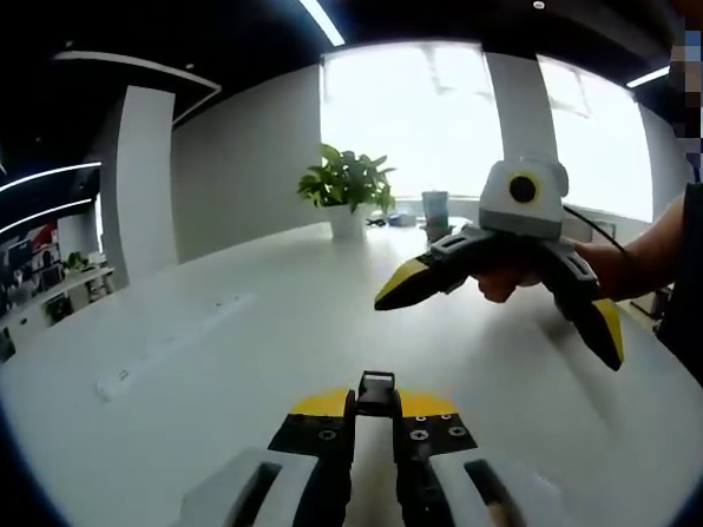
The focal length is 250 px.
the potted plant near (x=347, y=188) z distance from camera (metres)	0.8
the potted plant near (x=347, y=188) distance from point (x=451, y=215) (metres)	1.6
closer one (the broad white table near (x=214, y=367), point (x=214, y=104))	broad white table near (x=214, y=367)
